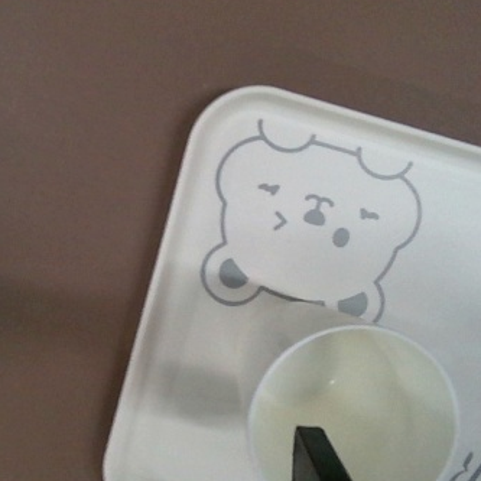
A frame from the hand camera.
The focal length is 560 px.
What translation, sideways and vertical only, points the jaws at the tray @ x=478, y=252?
Right 6.6 inches, up 1.9 inches.
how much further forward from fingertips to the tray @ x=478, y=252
About 4.6 inches.
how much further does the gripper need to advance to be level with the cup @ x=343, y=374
About 4.3 inches.
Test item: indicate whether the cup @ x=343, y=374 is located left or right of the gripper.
Right.
